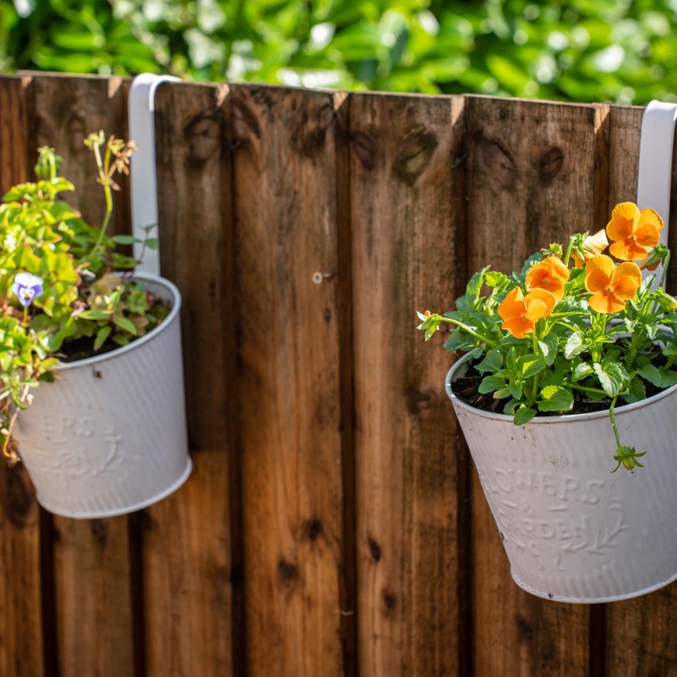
I'd like the distance from the camera to the white hook at (145, 166). Reply in plain English.
Depth: 52.7 in.

Guess the length of the white hook at (145, 166). Reply in plain English.
My estimate is 6.2 in.

